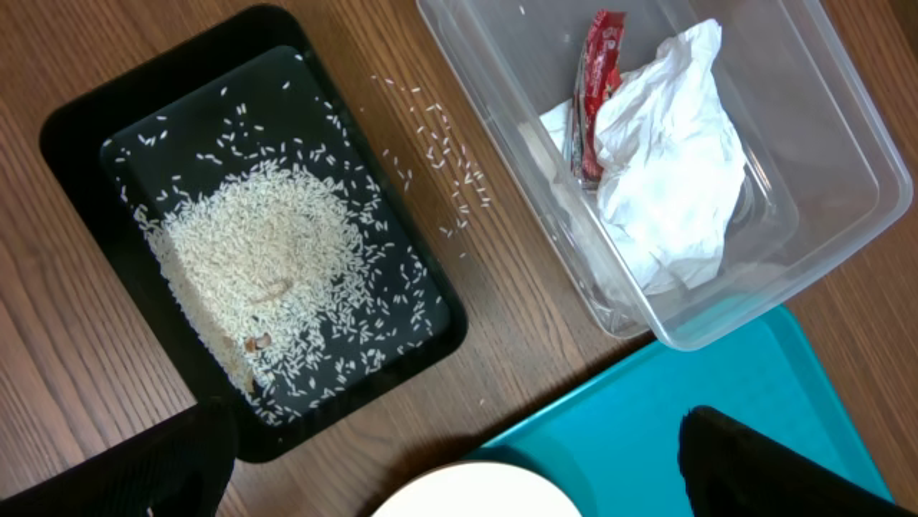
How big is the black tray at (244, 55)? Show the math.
Real span ≈ 28.7 cm
Edge pixels: (153, 60), (358, 407)
Span in pixels = sqrt((358 - 153)^2 + (407 - 60)^2) = 403 px
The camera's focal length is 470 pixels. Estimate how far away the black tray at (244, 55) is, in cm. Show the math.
Distance from the camera = focal length * real span / span in pixels = 470 * 28.7 / 403 = 33.5 cm
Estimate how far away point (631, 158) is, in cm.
32.1
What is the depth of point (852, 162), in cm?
29.8
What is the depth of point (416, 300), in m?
0.356
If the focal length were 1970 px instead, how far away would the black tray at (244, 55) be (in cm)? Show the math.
Distance from the camera = focal length * real span / span in pixels = 1970 * 28.7 / 403 = 140.3 cm
